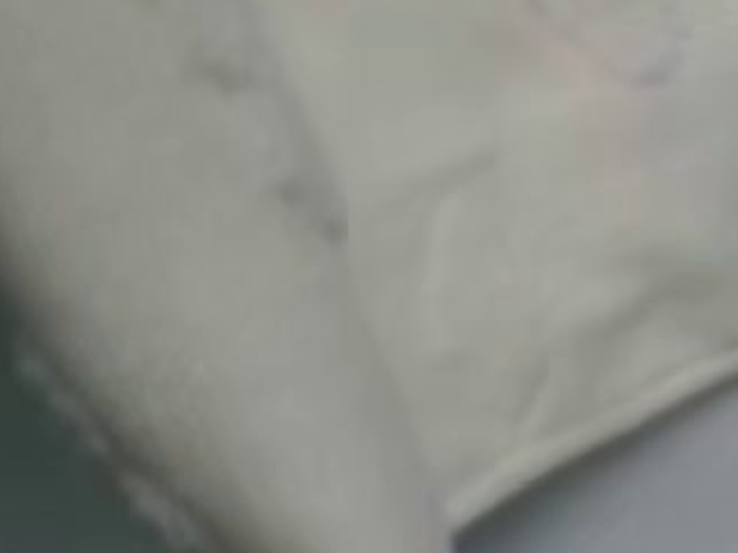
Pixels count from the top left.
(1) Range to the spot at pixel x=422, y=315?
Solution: Approximately 23.8 cm.
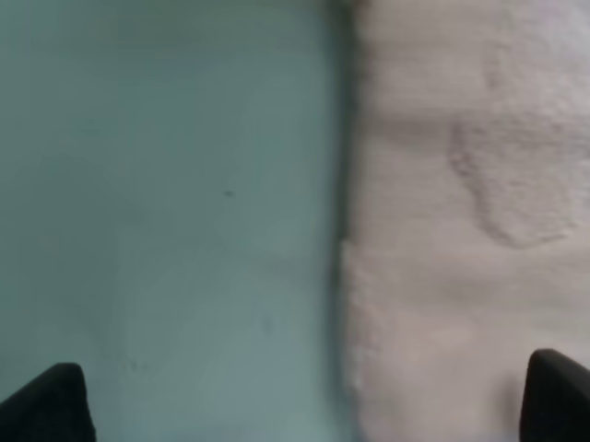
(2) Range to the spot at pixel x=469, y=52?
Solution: Approximately 12.2 cm.
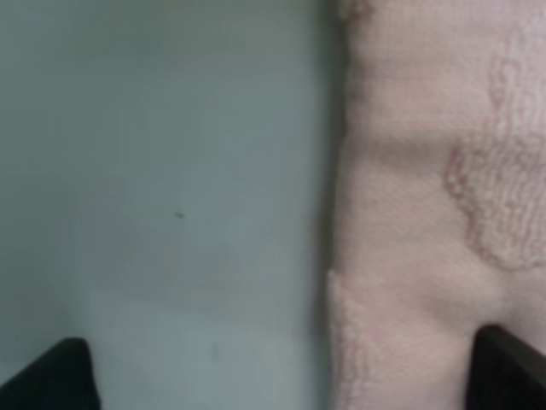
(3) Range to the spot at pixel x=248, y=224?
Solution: Approximately 11.2 cm.
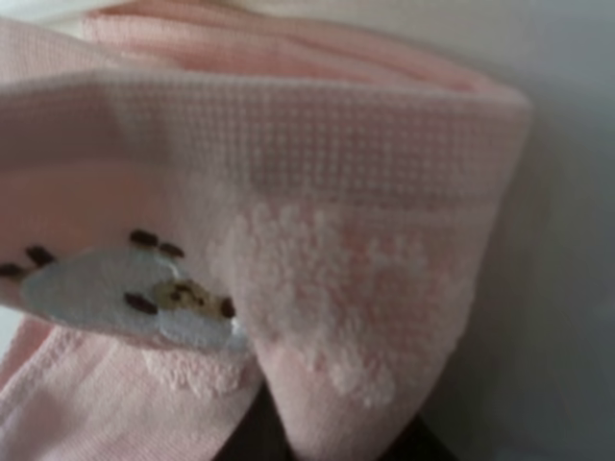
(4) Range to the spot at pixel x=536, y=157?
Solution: Approximately 9.4 cm.
